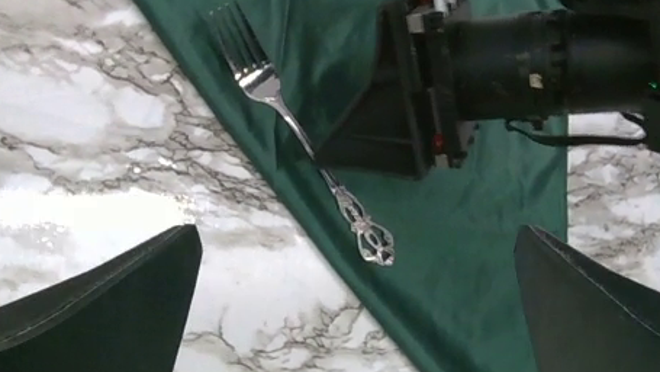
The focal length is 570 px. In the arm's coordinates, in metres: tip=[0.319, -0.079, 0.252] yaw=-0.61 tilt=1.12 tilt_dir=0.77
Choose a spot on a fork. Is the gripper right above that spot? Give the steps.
Fork: at (251, 67)
Where the gripper would land: (236, 268)
Gap right in the picture ≈ 0.002 m
Gap up in the picture ≈ 0.130 m
Picture right, in the arm's axes = (cos(yaw), sin(yaw)) = (cos(-0.61), sin(-0.61)) = (0.820, -0.573)
Picture up, in the arm's axes = (-sin(yaw), cos(yaw)) = (0.573, 0.820)
Move = gap right · picture right + gap up · picture up = 0.002 · (0.820, -0.573) + 0.130 · (0.573, 0.820) = (0.076, 0.105) m
Target = tip + move = (0.319, -0.079) + (0.076, 0.105) = (0.395, 0.026) m
Distance to move = √(0.076² + 0.105²) = 0.130 m
Lined up (within 0.02 m)? 0.130 ≥ 0.02, so no
